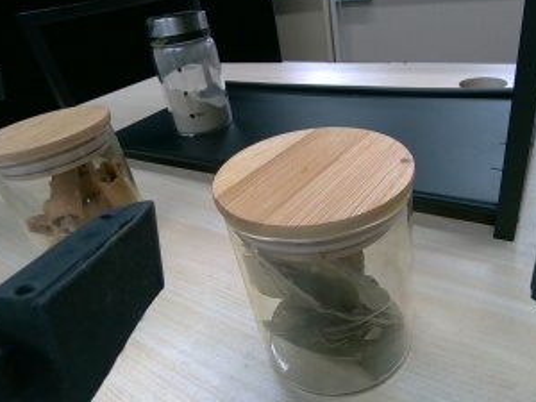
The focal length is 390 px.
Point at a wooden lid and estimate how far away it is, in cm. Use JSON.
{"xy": [320, 181], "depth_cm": 12.7}
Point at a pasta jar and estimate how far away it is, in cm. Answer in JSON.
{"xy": [52, 158], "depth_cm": 19.3}
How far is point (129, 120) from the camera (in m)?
0.514
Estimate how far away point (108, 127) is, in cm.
21.4
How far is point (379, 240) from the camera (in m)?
0.119
